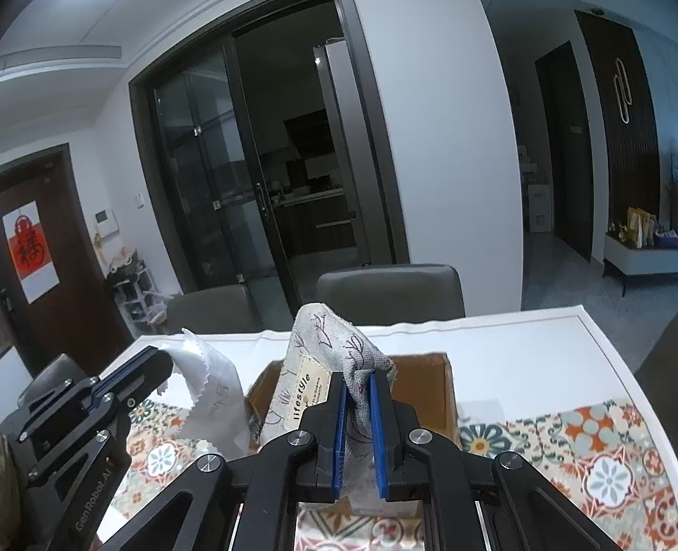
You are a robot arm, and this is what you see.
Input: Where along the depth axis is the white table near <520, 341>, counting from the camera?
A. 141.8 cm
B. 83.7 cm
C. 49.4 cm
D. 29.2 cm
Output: C
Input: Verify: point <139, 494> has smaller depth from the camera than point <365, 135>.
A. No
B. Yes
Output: B
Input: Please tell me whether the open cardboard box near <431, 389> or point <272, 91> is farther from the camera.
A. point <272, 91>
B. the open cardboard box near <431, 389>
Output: A
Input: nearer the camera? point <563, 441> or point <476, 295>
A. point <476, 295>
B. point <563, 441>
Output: B
